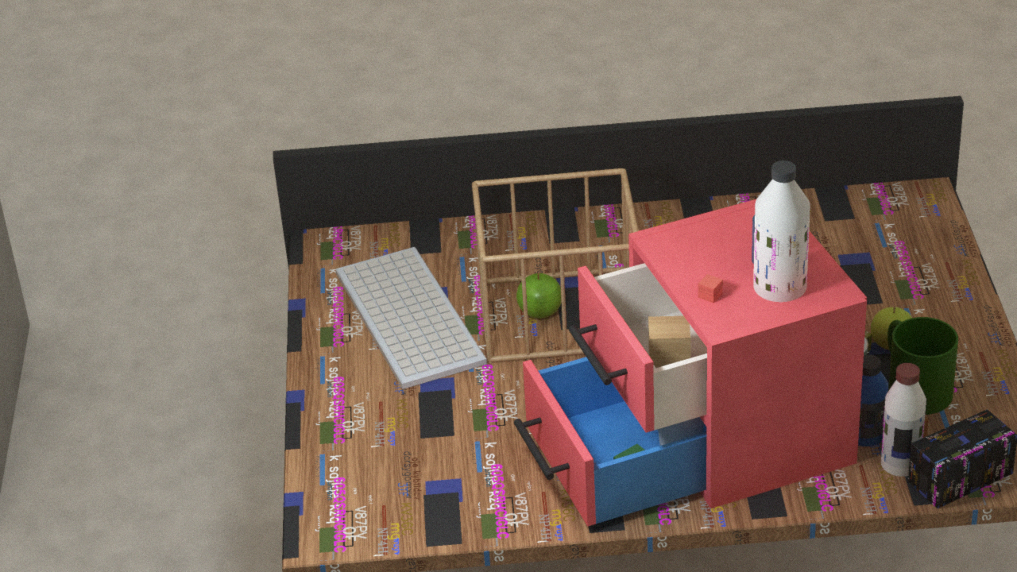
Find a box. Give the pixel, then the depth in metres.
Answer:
(962,458), 2.830 metres

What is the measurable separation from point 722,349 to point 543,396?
0.284 metres

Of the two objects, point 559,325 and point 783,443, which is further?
point 559,325

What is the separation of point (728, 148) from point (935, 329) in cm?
52.8

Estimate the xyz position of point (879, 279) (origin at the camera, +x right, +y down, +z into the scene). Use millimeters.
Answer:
(555, -10, 3254)

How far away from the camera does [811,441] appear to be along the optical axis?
113.30 inches

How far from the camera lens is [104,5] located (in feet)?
17.290

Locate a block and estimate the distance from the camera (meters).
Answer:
[668,339], 2.829 meters

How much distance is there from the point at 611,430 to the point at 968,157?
184.2 centimetres

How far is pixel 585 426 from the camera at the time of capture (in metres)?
3.000

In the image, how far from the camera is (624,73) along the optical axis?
490.2 centimetres

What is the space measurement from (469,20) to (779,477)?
2439mm

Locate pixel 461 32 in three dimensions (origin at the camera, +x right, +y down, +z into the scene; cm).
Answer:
(-11.1, -59.2, 508.0)

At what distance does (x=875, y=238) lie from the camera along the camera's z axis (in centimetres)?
333.5

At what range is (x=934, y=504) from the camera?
9.380 feet

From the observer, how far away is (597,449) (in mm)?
2961

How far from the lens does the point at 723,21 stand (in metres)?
5.058

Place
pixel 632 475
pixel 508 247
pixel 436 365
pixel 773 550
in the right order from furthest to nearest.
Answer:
pixel 773 550
pixel 508 247
pixel 436 365
pixel 632 475

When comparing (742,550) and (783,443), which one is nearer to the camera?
(783,443)
